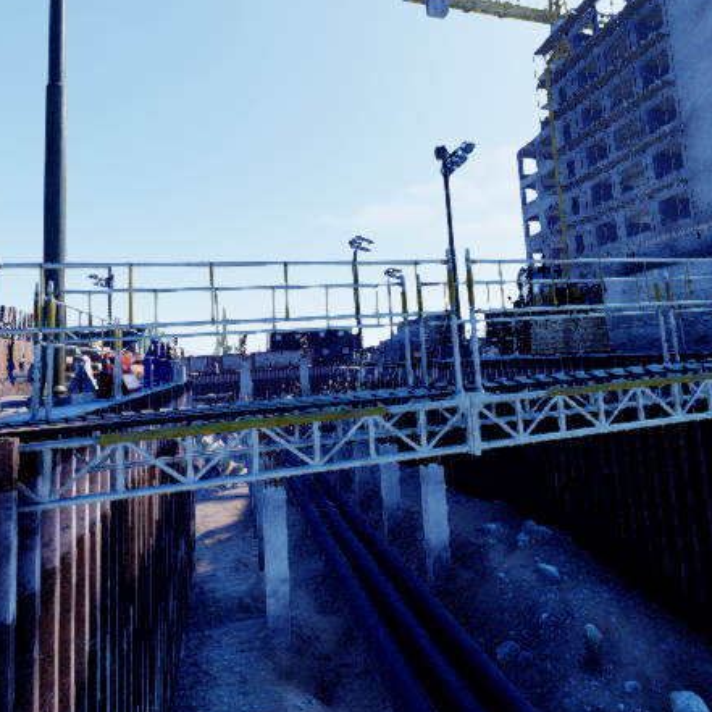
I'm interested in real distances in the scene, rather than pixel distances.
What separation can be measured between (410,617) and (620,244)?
41.6 metres

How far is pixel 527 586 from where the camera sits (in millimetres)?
14851

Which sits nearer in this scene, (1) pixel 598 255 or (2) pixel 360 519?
(2) pixel 360 519

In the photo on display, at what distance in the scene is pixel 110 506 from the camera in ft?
24.4

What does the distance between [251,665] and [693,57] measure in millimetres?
46104

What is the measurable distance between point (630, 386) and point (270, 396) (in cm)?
6626

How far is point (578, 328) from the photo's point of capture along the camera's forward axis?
671 inches

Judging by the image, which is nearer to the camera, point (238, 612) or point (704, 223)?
point (238, 612)

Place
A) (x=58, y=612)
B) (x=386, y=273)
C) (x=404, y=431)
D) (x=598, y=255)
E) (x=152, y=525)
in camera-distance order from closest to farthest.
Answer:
(x=58, y=612) → (x=404, y=431) → (x=152, y=525) → (x=598, y=255) → (x=386, y=273)

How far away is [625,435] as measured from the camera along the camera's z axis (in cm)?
1396

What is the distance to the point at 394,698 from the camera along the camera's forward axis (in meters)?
11.0

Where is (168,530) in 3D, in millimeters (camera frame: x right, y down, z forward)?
(-4322, 3990, 13345)

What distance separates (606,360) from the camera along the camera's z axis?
14.4m

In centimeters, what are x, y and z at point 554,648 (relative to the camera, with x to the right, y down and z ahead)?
(487, 692, 1302)

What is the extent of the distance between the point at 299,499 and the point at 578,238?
41.6 metres

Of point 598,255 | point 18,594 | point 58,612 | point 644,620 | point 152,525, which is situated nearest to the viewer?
point 18,594

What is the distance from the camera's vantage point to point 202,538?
28094 mm

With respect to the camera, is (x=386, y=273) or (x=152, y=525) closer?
(x=152, y=525)

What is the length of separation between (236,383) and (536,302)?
52599mm

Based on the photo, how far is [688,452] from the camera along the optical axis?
1200 cm

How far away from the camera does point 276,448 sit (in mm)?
6005

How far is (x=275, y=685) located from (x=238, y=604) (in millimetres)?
4226

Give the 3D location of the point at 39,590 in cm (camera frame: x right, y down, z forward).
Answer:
(-248, 181, 466)
